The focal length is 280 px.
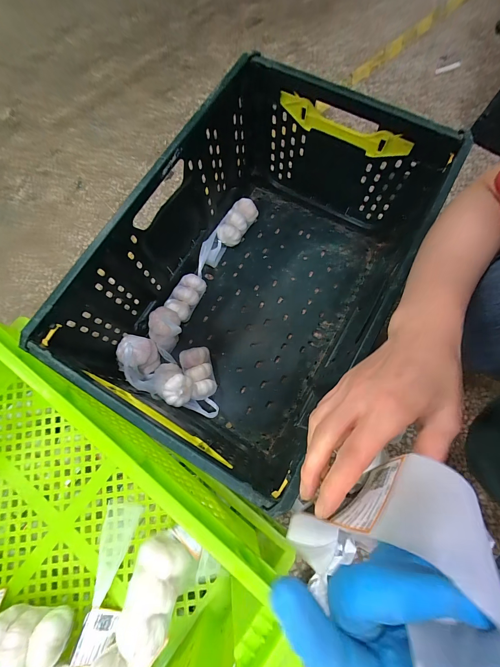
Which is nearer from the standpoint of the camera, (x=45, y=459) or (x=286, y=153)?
(x=45, y=459)

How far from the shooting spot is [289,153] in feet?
1.862

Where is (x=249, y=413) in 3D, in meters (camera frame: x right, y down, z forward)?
(0.000, 0.172, 0.601)

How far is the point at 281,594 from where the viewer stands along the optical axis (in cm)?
10.9

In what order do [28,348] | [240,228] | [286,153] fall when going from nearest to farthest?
[28,348] → [286,153] → [240,228]

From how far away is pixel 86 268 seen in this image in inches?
15.49

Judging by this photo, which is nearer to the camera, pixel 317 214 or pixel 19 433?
pixel 19 433

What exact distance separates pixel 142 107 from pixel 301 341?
0.762 metres

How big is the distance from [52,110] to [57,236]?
1.393ft

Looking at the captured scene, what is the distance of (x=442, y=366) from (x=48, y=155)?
1047mm

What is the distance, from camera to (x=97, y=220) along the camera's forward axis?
73.9 centimetres

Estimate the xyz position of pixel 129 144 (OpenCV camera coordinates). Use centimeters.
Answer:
(-32.5, -51.3, 76.0)

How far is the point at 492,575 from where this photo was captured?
130mm

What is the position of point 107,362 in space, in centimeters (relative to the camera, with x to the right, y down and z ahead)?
(-26.5, 5.4, 52.3)

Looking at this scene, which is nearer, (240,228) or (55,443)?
(55,443)

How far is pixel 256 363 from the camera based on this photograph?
634mm

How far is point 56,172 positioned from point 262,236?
0.603m

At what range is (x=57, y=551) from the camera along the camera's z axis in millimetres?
424

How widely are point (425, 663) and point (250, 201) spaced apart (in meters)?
0.693

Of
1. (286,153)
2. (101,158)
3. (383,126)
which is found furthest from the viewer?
(101,158)

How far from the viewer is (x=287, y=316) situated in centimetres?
65.4

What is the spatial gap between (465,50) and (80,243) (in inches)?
43.72

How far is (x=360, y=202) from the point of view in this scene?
597 mm
